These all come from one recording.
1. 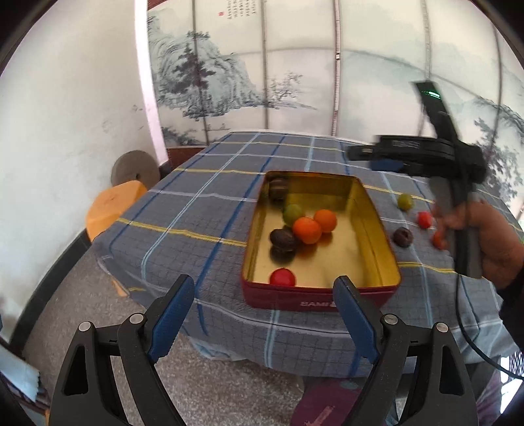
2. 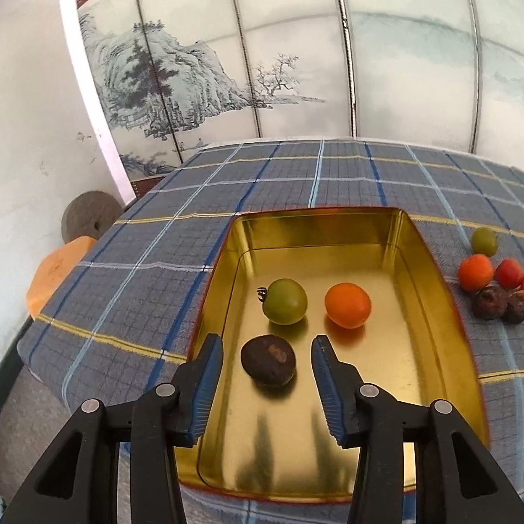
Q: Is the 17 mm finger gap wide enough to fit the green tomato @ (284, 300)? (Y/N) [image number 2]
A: N.
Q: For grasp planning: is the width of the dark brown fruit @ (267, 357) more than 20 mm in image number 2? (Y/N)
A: Y.
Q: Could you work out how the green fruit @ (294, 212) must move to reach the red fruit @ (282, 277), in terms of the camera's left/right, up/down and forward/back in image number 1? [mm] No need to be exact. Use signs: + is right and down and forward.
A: (-24, +76, -80)
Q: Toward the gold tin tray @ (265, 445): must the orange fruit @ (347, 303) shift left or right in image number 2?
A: left
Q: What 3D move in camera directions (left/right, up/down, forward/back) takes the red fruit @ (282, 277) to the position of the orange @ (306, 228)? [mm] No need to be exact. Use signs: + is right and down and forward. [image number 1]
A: (+36, -52, +47)
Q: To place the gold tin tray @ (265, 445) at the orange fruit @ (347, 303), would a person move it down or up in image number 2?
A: up
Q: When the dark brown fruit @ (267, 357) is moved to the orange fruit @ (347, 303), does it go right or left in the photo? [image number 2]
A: right
